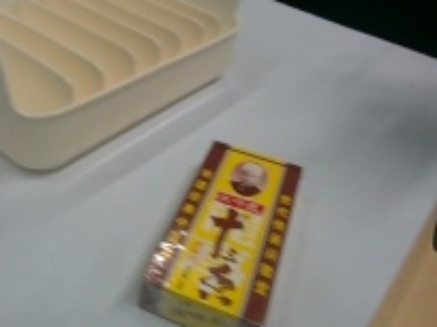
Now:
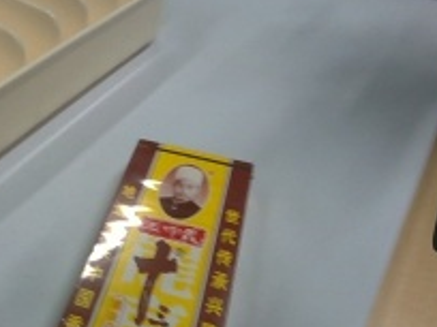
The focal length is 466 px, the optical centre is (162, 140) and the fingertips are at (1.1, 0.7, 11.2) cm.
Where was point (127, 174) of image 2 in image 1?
[204, 163]
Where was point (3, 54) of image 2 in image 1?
[119, 63]
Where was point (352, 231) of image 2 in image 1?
[378, 229]
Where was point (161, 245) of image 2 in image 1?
[230, 211]
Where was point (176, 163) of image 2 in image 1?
[242, 159]
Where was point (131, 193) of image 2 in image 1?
[209, 175]
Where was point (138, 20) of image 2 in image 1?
[216, 55]
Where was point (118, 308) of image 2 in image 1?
[200, 246]
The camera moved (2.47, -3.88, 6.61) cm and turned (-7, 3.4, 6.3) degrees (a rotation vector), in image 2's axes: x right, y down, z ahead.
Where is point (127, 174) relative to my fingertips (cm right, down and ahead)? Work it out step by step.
Match in image 1: (204, 163)
Lens distortion: small
Corrected for the turn = (204, 163) rotated by (7, -3.4, -6.3) degrees = (175, 103)
Shift in y = 103 - 174 = -71 px
Pixels from centre = 103 - 140 = -37 px
Depth = (focal length * move down - pixels from centre * move ahead) / shift = (466 * (-3.88) - (-37) * 6.61) / (-71) = (-1808.08 - (-244.57)) / (-71) = -1563.51 / (-71) = 22.0 cm
Right of the camera = (x - centre x) * depth / focal length = (127 - 162) * 22.0 / 466 = -1.7 cm
Down from the camera = (y - centre y) * depth / focal length = (174 - 140) * 22.0 / 466 = 1.6 cm
From the fingertips = (right, down, depth) - fingertips = (-1.7, 1.6, 22.0) - (1.1, 0.7, 11.2) = (-2.8, 0.9, 10.8) cm
Would closing now pinch that exact spot? no
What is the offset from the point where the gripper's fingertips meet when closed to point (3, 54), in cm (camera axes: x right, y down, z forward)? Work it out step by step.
Match in image 1: (119, 63)
Lens distortion: small
Corrected for the turn = (119, 63) rotated by (7, -3.4, -6.3) degrees = (78, 9)
Shift in x = 78 - 3 = 75 px
Pixels from centre = 78 - 162 = -84 px
Depth = (focal length * move right - pixels from centre * move ahead) / shift = (466 * 2.47 - (-84) * 6.61) / 75 = (1151.02 - (-555.24)) / 75 = 1706.26 / 75 = 22.8 cm
Right of the camera = (x - centre x) * depth / focal length = (3 - 162) * 22.8 / 466 = -7.8 cm
Down from the camera = (y - centre y) * depth / focal length = (54 - 140) * 22.8 / 466 = -4.2 cm
From the fingertips = (right, down, depth) - fingertips = (-7.8, -4.2, 22.8) - (1.1, 0.7, 11.2) = (-8.9, -4.9, 11.6) cm
Would closing now pinch that exact spot? no
